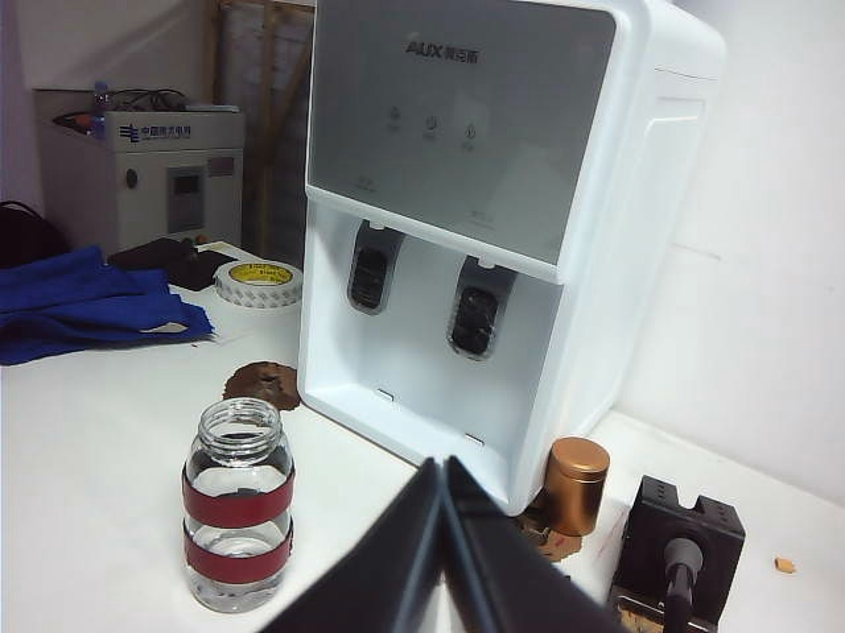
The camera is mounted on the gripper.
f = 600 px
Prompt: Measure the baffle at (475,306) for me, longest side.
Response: 5.1 cm

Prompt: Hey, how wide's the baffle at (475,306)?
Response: 3.1 cm

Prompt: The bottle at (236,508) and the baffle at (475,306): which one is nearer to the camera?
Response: the bottle

